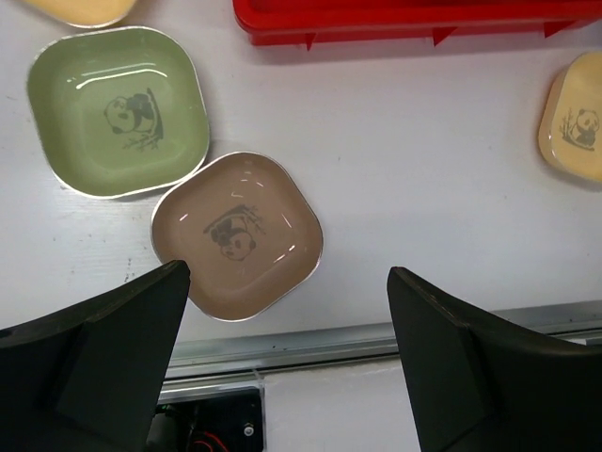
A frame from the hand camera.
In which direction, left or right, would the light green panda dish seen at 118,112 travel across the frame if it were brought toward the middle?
right
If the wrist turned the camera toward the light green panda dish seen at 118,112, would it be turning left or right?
left
